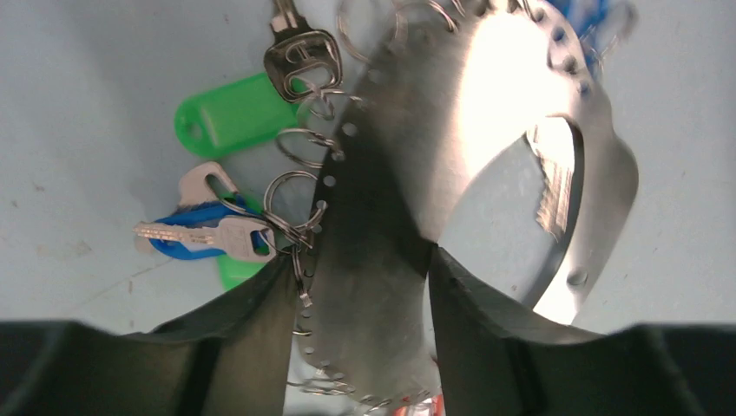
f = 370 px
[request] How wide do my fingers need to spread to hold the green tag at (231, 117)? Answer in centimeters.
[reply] 2.2
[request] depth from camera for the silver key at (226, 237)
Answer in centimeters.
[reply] 14.6
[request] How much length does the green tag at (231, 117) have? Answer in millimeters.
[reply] 41
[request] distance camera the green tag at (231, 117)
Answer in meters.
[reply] 0.132
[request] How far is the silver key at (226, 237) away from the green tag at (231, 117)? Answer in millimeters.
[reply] 47
